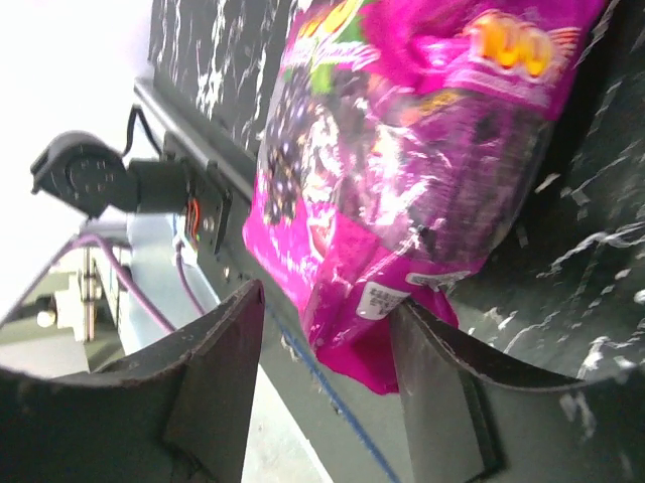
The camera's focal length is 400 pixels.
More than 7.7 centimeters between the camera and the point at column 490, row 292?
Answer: yep
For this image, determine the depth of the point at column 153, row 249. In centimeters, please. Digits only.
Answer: 62.6
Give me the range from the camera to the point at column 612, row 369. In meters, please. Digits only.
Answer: 0.148
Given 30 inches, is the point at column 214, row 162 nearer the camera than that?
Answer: yep
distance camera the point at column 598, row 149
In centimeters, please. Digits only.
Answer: 14.6
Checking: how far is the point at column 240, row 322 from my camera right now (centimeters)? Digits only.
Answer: 10.9
